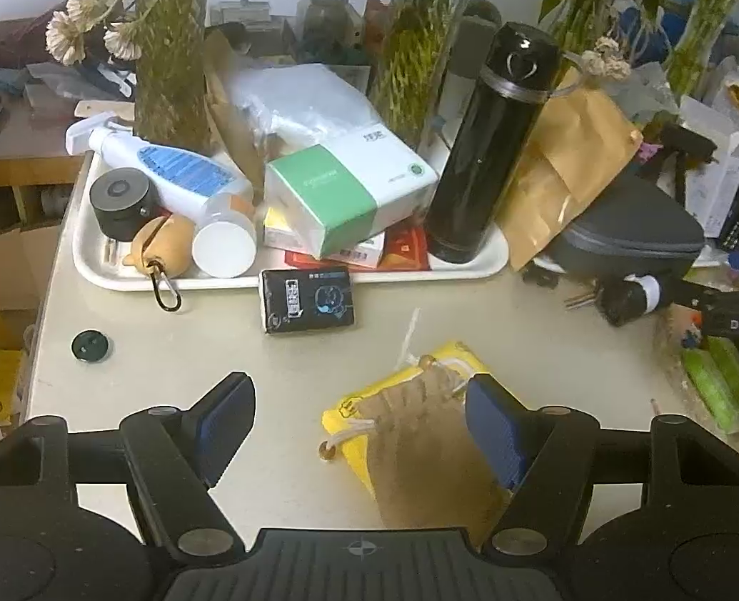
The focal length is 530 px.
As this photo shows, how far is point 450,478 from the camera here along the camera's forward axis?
0.334m

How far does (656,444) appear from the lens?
0.084 metres

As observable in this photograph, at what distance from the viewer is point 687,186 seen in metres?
0.652

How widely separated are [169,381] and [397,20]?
0.404m

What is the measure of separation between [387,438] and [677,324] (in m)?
0.375

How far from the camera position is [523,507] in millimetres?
72

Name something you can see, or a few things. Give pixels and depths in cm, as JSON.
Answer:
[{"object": "tall black flask", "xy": [484, 144], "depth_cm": 44.4}, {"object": "yellow pouch", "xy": [351, 431], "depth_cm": 34.3}, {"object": "green-and-white box", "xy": [345, 194], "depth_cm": 43.6}, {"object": "counter", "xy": [509, 309], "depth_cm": 51.4}, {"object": "small dark box", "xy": [305, 301], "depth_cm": 42.0}, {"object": "tan drawstring pouch", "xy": [423, 452], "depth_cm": 33.6}]

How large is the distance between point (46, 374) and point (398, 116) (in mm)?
430

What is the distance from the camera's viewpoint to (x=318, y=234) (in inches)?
16.83

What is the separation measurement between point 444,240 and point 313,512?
29.8cm

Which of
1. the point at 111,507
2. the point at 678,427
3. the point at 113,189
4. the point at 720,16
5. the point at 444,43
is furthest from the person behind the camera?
the point at 720,16

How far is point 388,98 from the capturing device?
0.542 metres

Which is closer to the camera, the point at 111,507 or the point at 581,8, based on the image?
the point at 111,507

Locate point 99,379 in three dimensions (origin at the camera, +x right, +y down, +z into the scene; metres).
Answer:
(-0.205, 0.064, 0.364)

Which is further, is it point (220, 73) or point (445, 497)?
point (220, 73)

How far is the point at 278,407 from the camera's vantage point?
0.386m

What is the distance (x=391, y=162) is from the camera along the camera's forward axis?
1.541ft

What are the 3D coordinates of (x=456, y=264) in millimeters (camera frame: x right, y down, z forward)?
(89, -36, 536)
